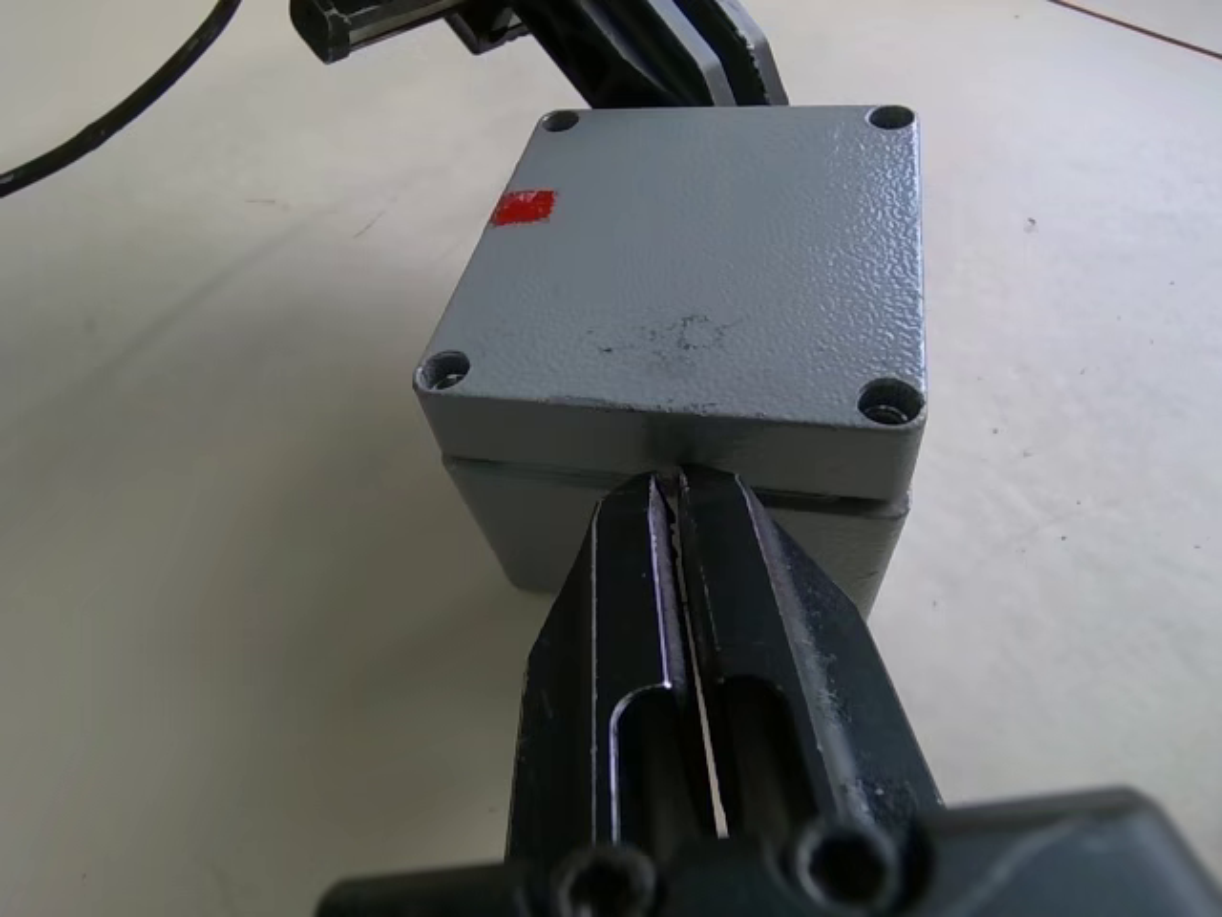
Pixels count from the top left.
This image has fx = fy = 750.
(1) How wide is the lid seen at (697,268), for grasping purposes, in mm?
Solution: About 67 mm.
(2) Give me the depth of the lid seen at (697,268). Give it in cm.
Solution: That's 11.1 cm.
